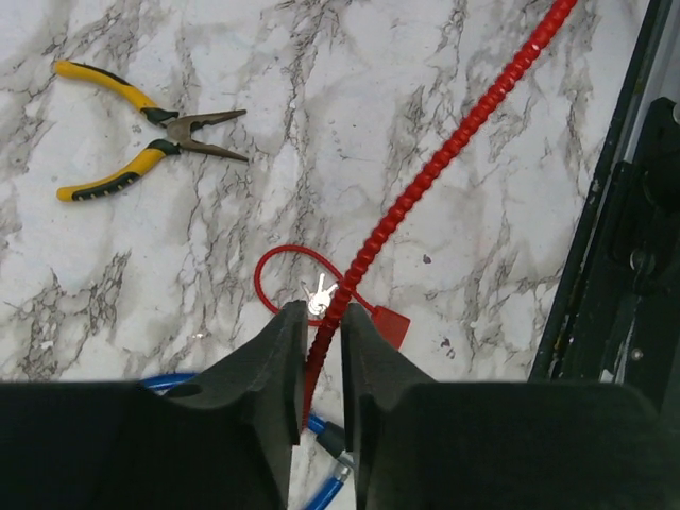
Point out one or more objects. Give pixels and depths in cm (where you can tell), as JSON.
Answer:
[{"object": "marble table", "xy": [213, 234], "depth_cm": 35.1}, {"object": "small red cable lock", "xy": [388, 328]}, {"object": "red ribbed cable", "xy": [457, 138]}, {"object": "keys", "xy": [319, 295], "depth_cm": 36.4}]

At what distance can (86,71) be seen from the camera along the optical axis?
329 millimetres

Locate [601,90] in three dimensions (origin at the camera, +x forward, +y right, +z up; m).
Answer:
(0.453, 0.284, 0.186)

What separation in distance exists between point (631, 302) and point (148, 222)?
47.6cm

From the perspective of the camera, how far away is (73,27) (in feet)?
1.127

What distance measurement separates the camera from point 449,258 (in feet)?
1.294

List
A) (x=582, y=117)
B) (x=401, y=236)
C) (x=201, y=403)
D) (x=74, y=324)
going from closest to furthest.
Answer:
(x=201, y=403), (x=74, y=324), (x=401, y=236), (x=582, y=117)

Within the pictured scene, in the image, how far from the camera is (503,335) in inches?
15.70

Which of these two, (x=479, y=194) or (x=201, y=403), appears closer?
(x=201, y=403)

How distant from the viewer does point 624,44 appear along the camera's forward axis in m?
0.465

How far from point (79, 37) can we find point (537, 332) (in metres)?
0.488

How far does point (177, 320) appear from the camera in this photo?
0.338 meters

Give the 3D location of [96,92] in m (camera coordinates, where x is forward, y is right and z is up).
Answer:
(0.342, -0.205, 0.139)

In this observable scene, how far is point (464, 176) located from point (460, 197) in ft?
0.069

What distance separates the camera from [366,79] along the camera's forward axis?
0.394 m

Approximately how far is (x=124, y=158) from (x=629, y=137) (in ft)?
1.677

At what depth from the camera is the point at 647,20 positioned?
0.477 metres

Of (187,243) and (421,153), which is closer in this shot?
(187,243)
